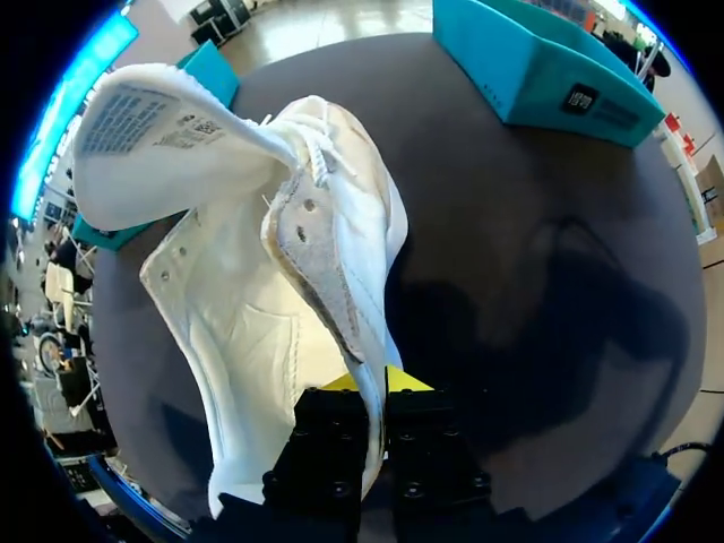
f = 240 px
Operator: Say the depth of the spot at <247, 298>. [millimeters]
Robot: 147
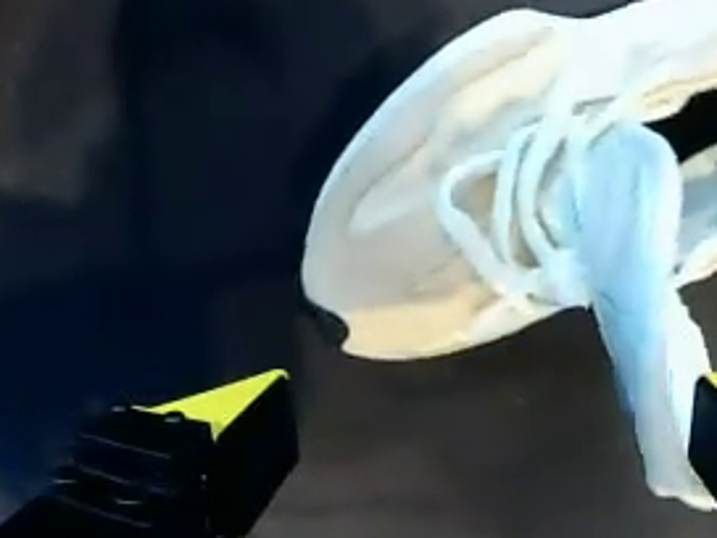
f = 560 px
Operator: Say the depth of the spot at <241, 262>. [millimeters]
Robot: 245
